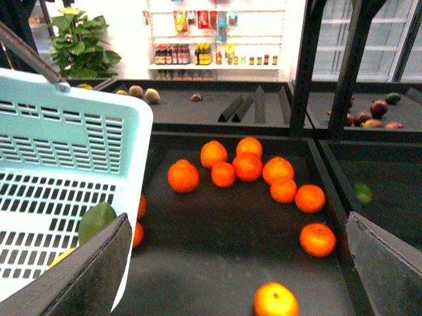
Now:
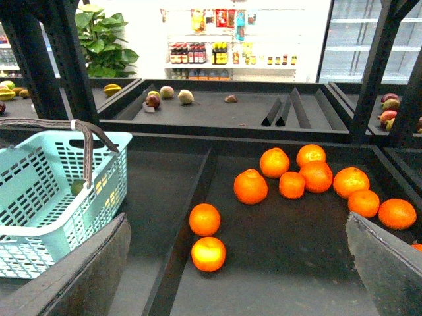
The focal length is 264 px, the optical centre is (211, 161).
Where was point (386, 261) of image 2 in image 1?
on the gripper
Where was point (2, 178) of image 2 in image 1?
out of view
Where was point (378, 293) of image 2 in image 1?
on the gripper
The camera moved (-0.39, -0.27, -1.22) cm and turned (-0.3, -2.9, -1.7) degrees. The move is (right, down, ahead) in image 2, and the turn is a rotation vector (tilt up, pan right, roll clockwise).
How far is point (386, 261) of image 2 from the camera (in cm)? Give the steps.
Same point in image 1: it moves with the camera, so can't triangulate
Estimated depth ≈ 8.0 cm
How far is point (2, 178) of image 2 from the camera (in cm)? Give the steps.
Same point in image 1: out of view, so can't triangulate
Estimated depth ≈ 61.5 cm
